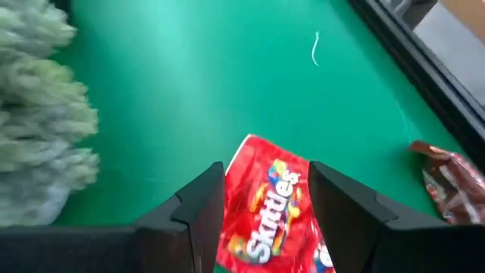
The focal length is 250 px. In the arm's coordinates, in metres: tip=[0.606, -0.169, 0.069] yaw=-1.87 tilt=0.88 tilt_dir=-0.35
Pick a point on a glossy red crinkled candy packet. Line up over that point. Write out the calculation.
Glossy red crinkled candy packet: at (276, 208)
Going straight down, the gripper lands at: (254, 203)
Error right in the picture ≈ 0.014 m
Error up in the picture ≈ -0.003 m
Picture right, in the arm's axes = (cos(yaw), sin(yaw)) = (cos(-1.87), sin(-1.87)) = (-0.295, -0.956)
Picture up, in the arm's axes = (-sin(yaw), cos(yaw)) = (0.956, -0.295)
Move = error right * picture right + error up * picture up = 0.014 * (-0.295, -0.956) + (-0.003) * (0.956, -0.295) = (-0.007, -0.012) m
Target = tip + move = (0.606, -0.169) + (-0.007, -0.012) = (0.599, -0.181) m
Distance to move = sqrt((-0.007)^2 + (-0.012)^2) = 0.014 m
Lined up to begin with (within 0.02 m)? 0.014 < 0.02, so yes
